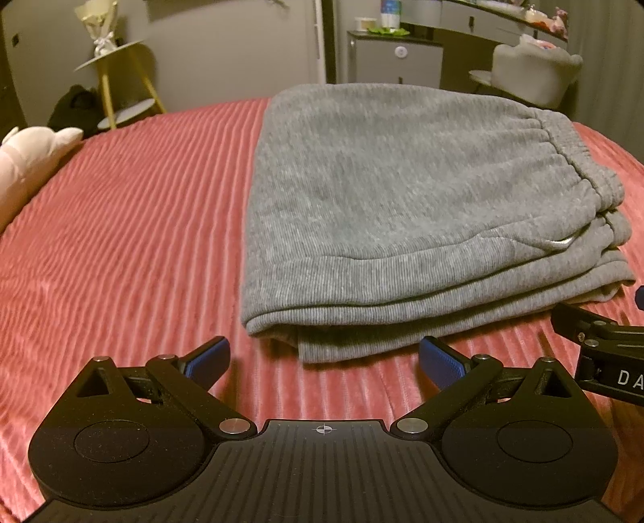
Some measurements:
### Which is farther from the spot the photo was taken from, the grey pants located at (x=403, y=209) or the red ribbed bedspread located at (x=121, y=225)?
The red ribbed bedspread, it's more distant.

### Need the farther of the spot at (x=174, y=192) and the spot at (x=174, y=94) from the camera.
The farther one is the spot at (x=174, y=94).

### Between the spot at (x=465, y=202) and the grey pants located at (x=403, y=209), how far is it?
My estimate is 4.5 cm.

### What's the depth to the spot at (x=465, y=202)?
It's 18.4 cm away.

### For this image, is the camera closer to the spot at (x=391, y=145) or not, when compared with the spot at (x=390, y=394)?
no

### From where this photo was taken, how far away is the spot at (x=535, y=79)?
Depth: 85.8 cm.

### How far away does the spot at (x=302, y=225) sit from the point where this was shot?
Close to 17.0 cm.

